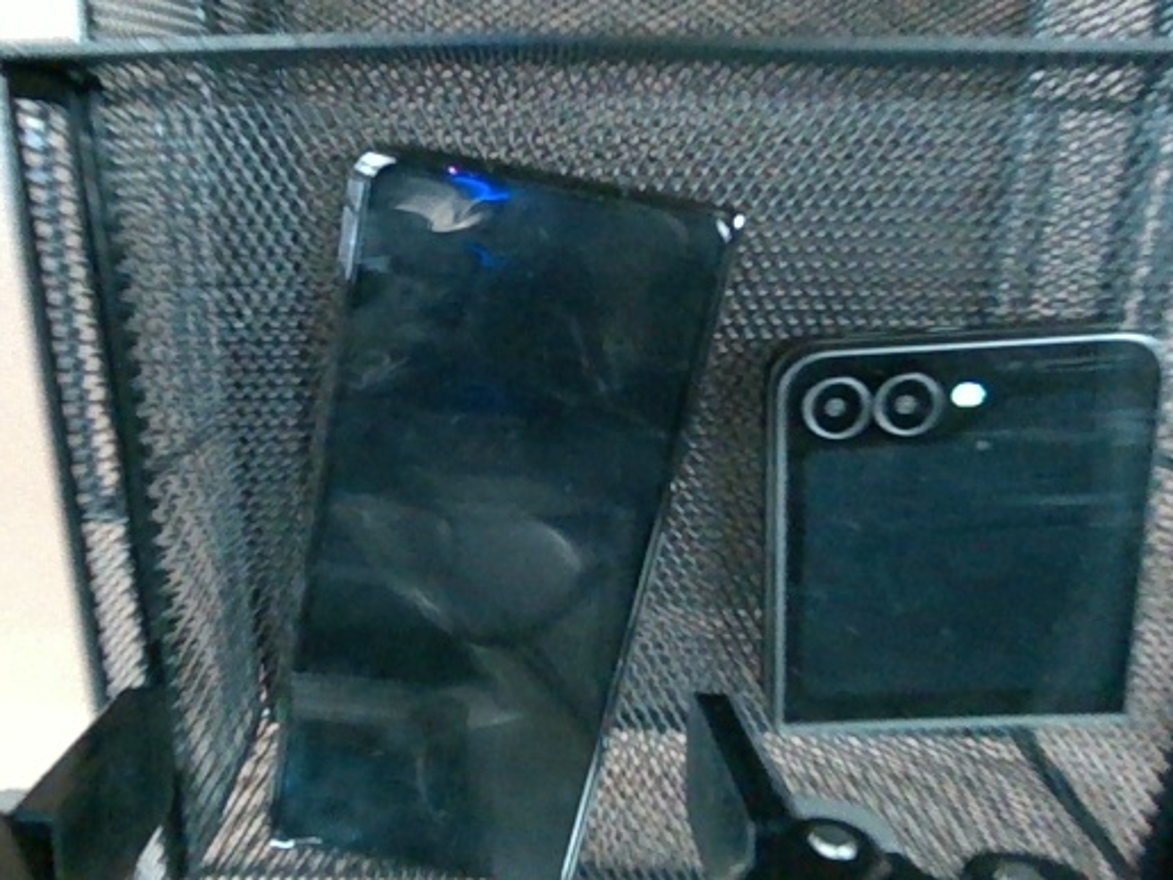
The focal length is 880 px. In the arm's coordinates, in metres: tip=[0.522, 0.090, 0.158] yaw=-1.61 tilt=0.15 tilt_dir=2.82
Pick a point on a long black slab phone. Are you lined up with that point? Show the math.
Long black slab phone: pixel (489, 574)
Where the gripper would land: (447, 646)
Error right in the picture ≈ 0.009 m
Error up in the picture ≈ 0.017 m
Picture right, in the arm's axes = (cos(yaw), sin(yaw)) = (cos(-1.61), sin(-1.61)) = (-0.039, -0.999)
Picture up, in the arm's axes = (-sin(yaw), cos(yaw)) = (0.999, -0.039)
Move = error right * picture right + error up * picture up = 0.009 * (-0.039, -0.999) + 0.017 * (0.999, -0.039) = (0.017, -0.010) m
New position = tip + move = (0.522, 0.090) + (0.017, -0.010) = (0.539, 0.080) m
Distance to move = sqrt(0.017^2 + (-0.010)^2) = 0.01972 m
Lined up (within 0.02 m)? 0.01972 < 0.02, so yes
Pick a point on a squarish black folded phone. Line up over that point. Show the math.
Squarish black folded phone: pixel (962, 530)
Where the gripper would land: (447, 646)
Error right in the picture ≈ 0.102 m
Error up in the picture ≈ 0.029 m
Picture right, in the arm's axes = (cos(yaw), sin(yaw)) = (cos(-1.61), sin(-1.61)) = (-0.039, -0.999)
Picture up, in the arm's axes = (-sin(yaw), cos(yaw)) = (0.999, -0.039)
Move = error right * picture right + error up * picture up = 0.102 * (-0.039, -0.999) + 0.029 * (0.999, -0.039) = (0.025, -0.103) m
New position = tip + move = (0.522, 0.090) + (0.025, -0.103) = (0.547, -0.013) m
Distance to move = sqrt(0.025^2 + (-0.103)^2) = 0.106 m
Lined up to begin with (within 0.02 m)? 0.106 >= 0.02, so no
